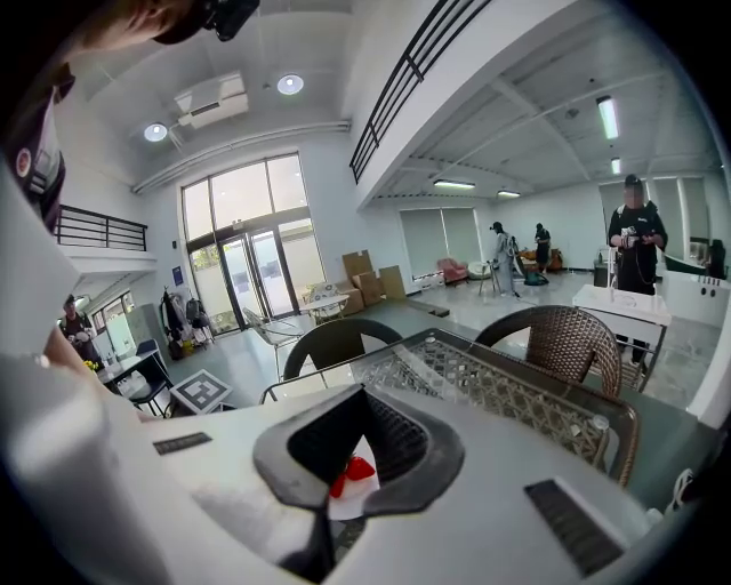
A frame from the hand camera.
Q: Estimate, in the real 3D scene, the distance from pixel x=298, y=149 to pixel x=480, y=352.
1: 4.89 metres
2: 9.08 metres
A: 1: 4.89 metres
Q: Estimate, in the real 3D scene, the distance from pixel x=409, y=167 to pixel x=462, y=383.
1: 3.00 metres
2: 9.42 metres
3: 5.31 metres
A: 1: 3.00 metres
Q: Estimate, in the real 3D scene, the distance from pixel x=377, y=299 to pixel x=235, y=159.
1: 9.65 metres
2: 2.21 metres
3: 4.62 metres
A: 3: 4.62 metres
Q: Looking at this photo, what's the depth of pixel x=409, y=167?
1: 2.26 metres
2: 1.23 metres
3: 4.15 metres
A: 1: 2.26 metres
